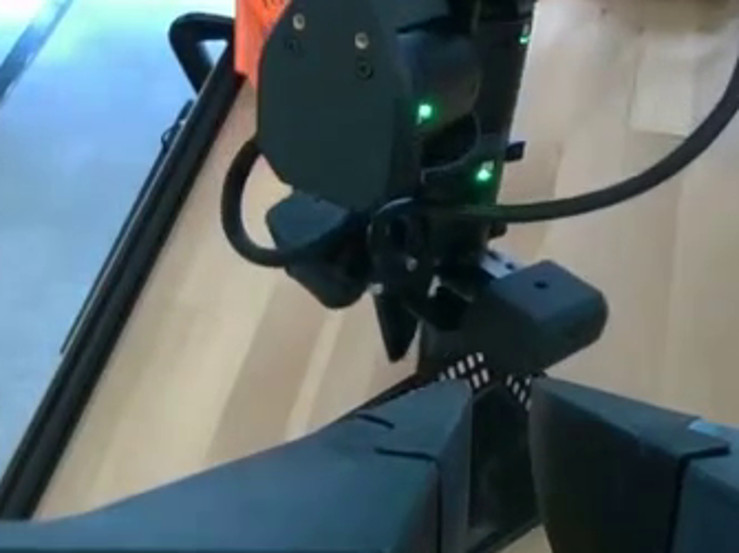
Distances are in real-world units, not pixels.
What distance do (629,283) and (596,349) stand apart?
60 mm

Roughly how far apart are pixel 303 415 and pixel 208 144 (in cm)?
27.2

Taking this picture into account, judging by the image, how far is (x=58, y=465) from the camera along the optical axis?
50.6 cm

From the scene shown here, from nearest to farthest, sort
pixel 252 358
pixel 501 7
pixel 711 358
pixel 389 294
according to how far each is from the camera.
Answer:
pixel 501 7 → pixel 389 294 → pixel 711 358 → pixel 252 358

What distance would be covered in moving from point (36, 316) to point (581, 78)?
134.4cm

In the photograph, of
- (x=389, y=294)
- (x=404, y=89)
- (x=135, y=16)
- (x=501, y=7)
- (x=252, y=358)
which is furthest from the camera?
(x=135, y=16)

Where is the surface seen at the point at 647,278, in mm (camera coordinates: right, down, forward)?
(201, 1, 501)

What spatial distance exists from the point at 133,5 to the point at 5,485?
1.885m

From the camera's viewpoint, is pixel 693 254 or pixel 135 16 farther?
pixel 135 16

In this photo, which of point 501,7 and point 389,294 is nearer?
point 501,7

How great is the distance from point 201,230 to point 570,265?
29.5 centimetres

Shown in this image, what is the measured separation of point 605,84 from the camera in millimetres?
605

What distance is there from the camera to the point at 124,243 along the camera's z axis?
1.910 ft

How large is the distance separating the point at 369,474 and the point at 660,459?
0.028 metres

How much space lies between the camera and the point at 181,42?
690 millimetres

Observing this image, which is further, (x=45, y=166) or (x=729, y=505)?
(x=45, y=166)

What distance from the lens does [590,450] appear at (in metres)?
0.080

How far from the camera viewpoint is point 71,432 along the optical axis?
514mm

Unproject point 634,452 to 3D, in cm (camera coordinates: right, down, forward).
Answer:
(2.7, 1.8, 7.0)

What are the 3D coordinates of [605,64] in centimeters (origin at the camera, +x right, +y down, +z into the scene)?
(20.8, -18.7, 61.6)

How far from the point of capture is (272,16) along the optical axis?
66.5 centimetres

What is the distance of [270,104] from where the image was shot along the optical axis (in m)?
0.264

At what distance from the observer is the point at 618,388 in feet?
1.514
